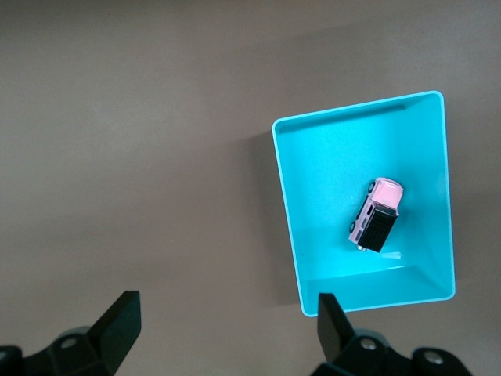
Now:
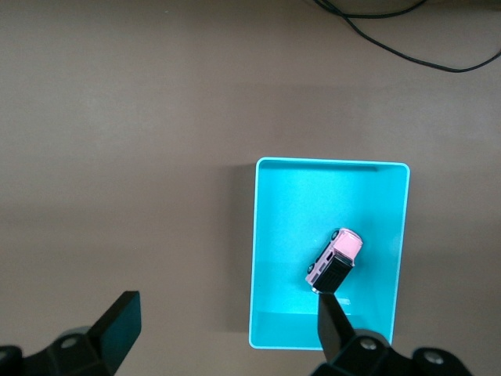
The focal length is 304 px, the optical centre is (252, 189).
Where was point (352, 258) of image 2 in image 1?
[395, 207]
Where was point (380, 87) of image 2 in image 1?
[392, 13]
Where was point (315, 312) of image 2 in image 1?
[365, 271]
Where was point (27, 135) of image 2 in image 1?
[46, 152]
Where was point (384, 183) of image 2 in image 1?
[416, 119]
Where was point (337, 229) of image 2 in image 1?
[372, 181]
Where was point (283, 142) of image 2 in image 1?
[297, 101]
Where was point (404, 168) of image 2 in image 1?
[436, 95]
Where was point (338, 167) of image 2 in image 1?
[361, 113]
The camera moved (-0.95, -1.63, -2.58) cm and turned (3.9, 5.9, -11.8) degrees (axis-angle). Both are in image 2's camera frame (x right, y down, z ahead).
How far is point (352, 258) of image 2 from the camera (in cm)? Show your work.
Match in image 1: (395, 207)
Lens distortion: small
With the camera's turn undone = (395, 207) rotated by (-3.9, -5.9, 11.8) degrees = (351, 252)
Parallax in y = 252 - 258 = -6 px, too small to triangulate
Depth ≈ 55.6 cm
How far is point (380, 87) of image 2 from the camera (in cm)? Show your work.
Match in image 1: (392, 13)
Lens distortion: small
With the camera's turn undone = (392, 13) rotated by (-3.9, -5.9, 11.8) degrees = (380, 73)
Parallax in y = 73 - 87 = -14 px
Pixels from centre = 73 - 189 = -116 px
Depth = (focal length × move down - pixels from centre × move ahead) / parallax = (304 × (-1.63) - (-116) × (-2.58)) / (-14) = (-495.52 - 299.28) / (-14) = -794.8 / (-14) = 56.8 cm
